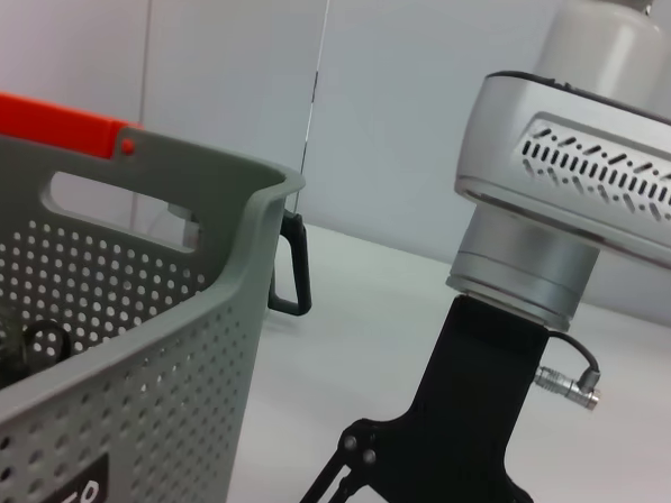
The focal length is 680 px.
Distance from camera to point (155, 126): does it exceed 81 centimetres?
no
